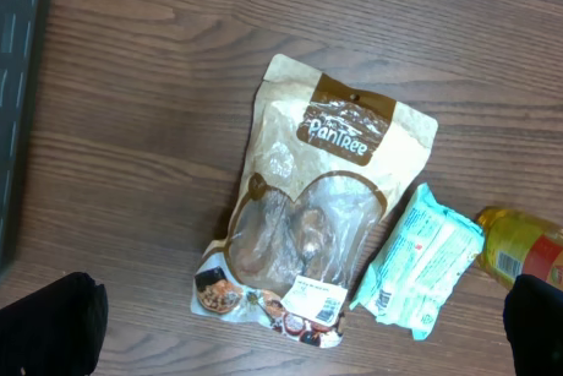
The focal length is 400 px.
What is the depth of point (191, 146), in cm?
34.4
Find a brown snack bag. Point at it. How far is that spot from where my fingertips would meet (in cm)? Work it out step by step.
Where the fingertips would meet: at (288, 297), depth ≈ 9.5 cm
Brown snack bag: at (340, 141), depth ≈ 33.7 cm
Ahead = object depth − fingertip depth = 33.7 − 9.5 = 24.2 cm
Right of the fingertips ≈ 4.2 cm
Down from the fingertips ≈ -4.7 cm
Distance = √(ahead² + right² + down²) = √(24.2² + 4.2² + (-4.7)²) = 25.0 cm
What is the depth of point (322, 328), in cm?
34.0
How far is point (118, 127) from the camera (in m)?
0.338
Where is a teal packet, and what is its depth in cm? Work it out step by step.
Location: (430, 251)
Opposite edges: (384, 322), (454, 211)
Apparent size = √((454 − 384)² + (322 − 211)²) = 131 px
True size ≈ 11.6 cm
Distance = focal length × true size / apparent size = 400 × 11.6 / 131 = 35.4 cm
